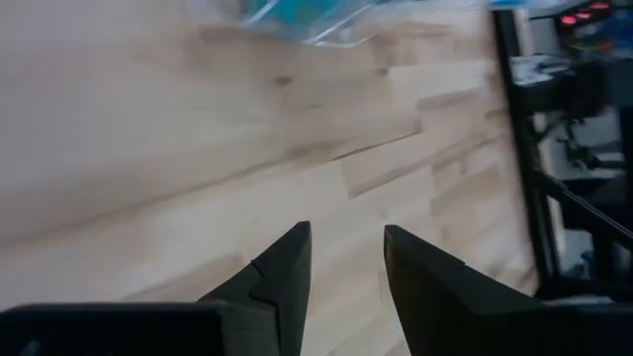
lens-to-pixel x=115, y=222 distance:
0.206 metres.
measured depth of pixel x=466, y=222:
0.473 metres.
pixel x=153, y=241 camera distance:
0.219 metres.
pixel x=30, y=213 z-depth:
0.181 metres.
